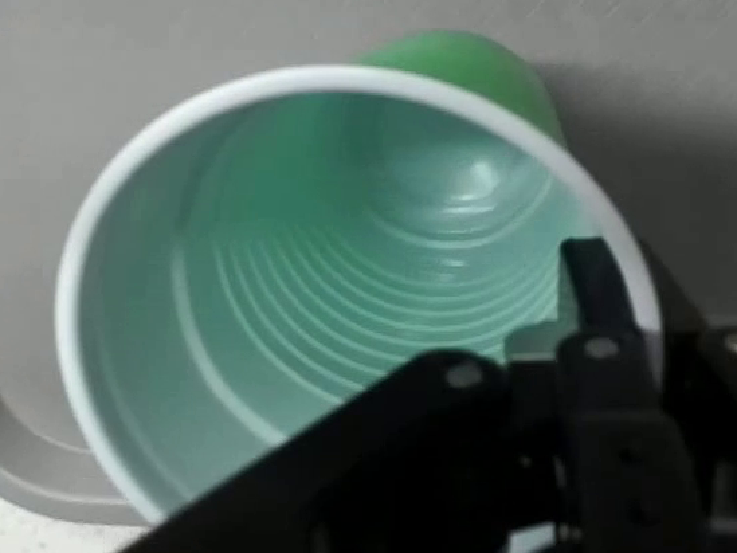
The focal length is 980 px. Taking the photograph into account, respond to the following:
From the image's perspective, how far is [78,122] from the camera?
12.39 inches

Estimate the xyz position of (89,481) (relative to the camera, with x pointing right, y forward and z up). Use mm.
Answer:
(-98, 361, -72)

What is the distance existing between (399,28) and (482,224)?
77mm

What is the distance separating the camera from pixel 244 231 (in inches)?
7.90

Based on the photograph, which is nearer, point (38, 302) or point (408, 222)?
point (408, 222)

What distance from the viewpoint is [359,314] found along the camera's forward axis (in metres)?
0.219

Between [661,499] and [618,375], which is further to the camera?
[618,375]

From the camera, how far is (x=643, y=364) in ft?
0.405

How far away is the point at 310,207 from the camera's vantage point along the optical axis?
222mm

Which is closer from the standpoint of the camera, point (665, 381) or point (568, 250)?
point (665, 381)

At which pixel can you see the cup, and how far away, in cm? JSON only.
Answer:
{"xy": [347, 265], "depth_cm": 22.6}

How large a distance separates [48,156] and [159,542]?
0.247m

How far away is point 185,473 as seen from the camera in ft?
0.561

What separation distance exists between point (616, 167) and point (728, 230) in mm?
40

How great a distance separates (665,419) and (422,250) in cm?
14.0

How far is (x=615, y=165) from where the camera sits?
29.4 cm

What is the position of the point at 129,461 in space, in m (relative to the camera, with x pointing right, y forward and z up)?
(-0.038, 0.163, -0.029)

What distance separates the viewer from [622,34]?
0.915ft
